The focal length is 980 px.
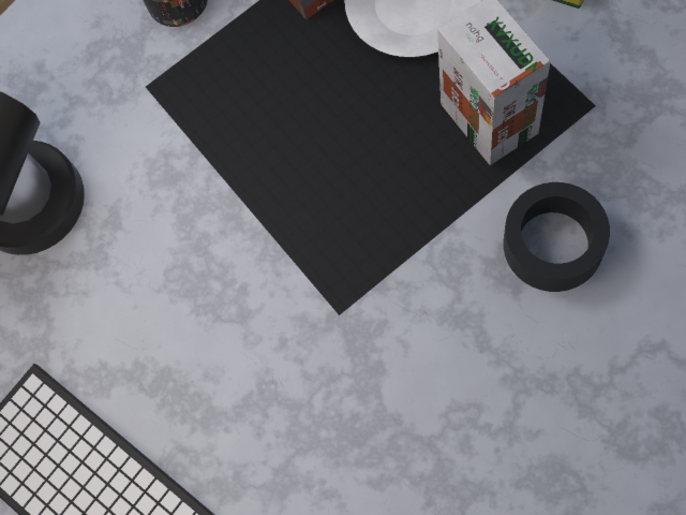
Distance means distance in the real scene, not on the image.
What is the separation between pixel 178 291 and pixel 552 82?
0.499 metres

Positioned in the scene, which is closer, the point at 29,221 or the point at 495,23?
the point at 495,23

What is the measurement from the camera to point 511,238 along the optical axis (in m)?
1.042

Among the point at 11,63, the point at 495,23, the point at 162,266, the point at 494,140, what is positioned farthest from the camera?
the point at 11,63

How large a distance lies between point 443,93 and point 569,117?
5.91 inches

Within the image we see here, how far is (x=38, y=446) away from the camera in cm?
106.4

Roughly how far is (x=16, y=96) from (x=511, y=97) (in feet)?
2.063

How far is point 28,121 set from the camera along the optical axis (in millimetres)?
1035

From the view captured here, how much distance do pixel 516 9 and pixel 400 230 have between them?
0.316 meters

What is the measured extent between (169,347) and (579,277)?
456mm

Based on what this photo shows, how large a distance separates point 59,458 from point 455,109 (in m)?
0.583

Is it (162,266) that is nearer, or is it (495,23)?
(495,23)

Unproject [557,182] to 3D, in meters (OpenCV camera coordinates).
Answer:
(0.232, -0.081, 1.056)

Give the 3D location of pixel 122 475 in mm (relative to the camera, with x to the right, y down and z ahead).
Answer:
(-235, 232, 1040)

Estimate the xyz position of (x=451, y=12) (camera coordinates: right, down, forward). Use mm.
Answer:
(132, -297, 1185)

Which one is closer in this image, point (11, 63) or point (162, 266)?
point (162, 266)

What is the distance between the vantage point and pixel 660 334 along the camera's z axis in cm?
104.0

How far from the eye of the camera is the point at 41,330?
1.122m

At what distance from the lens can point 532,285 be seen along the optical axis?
1069 millimetres

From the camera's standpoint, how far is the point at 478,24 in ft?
3.259

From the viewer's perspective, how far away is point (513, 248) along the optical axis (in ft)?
3.408

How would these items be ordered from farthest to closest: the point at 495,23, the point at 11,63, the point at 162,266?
the point at 11,63 → the point at 162,266 → the point at 495,23

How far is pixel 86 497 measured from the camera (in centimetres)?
103.7
